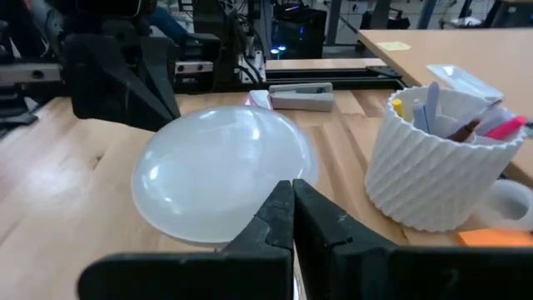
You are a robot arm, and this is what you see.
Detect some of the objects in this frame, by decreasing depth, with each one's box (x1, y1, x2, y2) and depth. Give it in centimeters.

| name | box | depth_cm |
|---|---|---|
| yellow sticky note | [377, 42, 411, 51] | 83.5 |
| clear plastic tray | [427, 64, 503, 101] | 63.1 |
| gray stapler | [269, 82, 334, 112] | 50.3 |
| white tape roll | [474, 180, 533, 230] | 28.9 |
| orange sticky note | [459, 229, 533, 247] | 28.2 |
| yellow marker | [392, 98, 404, 118] | 27.6 |
| white textured cup | [365, 87, 526, 232] | 25.7 |
| pink marker | [486, 116, 527, 140] | 24.7 |
| brown marker | [447, 118, 481, 142] | 24.5 |

